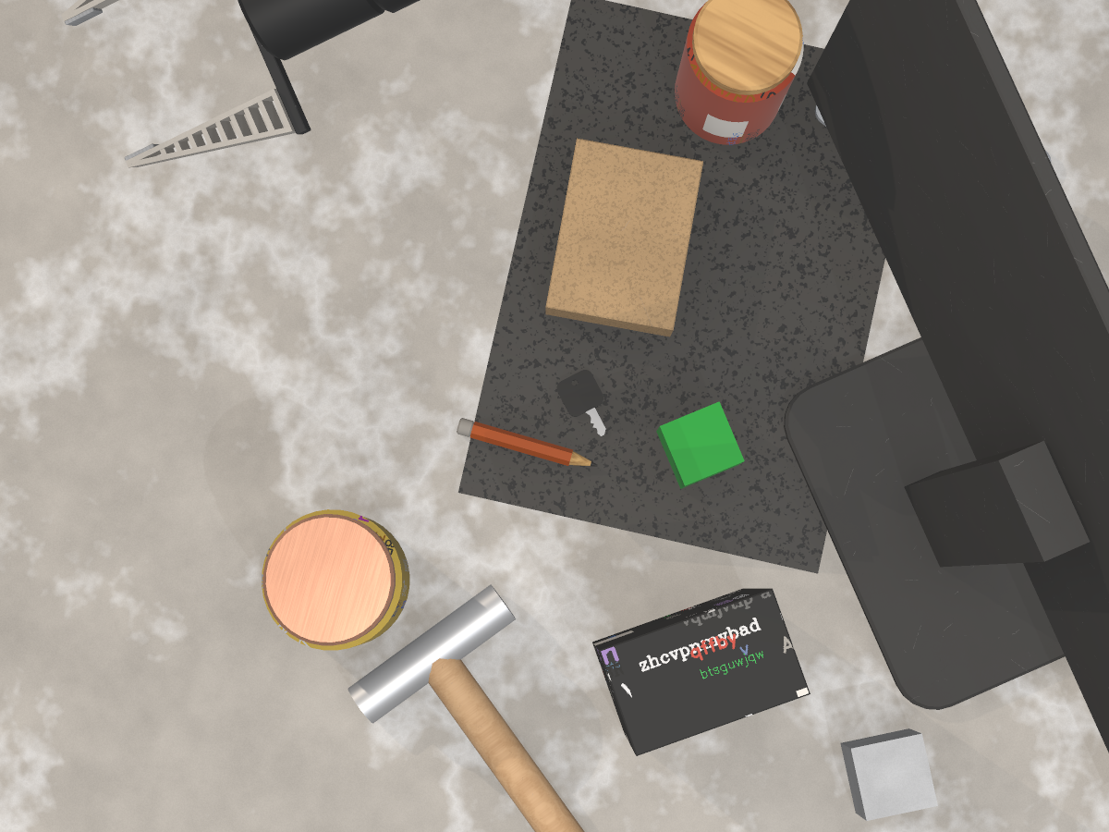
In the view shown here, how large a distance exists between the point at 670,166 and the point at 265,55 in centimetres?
30.6

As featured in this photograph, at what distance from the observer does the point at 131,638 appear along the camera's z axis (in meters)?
1.288

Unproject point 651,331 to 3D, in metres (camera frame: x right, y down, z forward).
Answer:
(0.062, -0.054, 1.293)

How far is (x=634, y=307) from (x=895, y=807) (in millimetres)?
345

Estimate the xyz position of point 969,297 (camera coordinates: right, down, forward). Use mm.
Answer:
(214, -61, 1048)

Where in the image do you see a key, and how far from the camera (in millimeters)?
(582,397), 1298 millimeters

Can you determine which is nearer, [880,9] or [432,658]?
[880,9]

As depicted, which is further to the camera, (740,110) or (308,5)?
(740,110)

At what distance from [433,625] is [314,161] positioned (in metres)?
0.307

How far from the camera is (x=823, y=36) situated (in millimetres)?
1322

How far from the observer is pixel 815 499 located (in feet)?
4.227

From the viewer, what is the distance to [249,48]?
1.320 m

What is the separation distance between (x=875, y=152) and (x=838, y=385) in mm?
219

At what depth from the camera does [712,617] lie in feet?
3.679

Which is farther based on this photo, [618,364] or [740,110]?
[618,364]

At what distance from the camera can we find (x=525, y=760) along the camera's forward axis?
1261 mm

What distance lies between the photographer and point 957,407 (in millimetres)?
1176

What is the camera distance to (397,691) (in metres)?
1.261
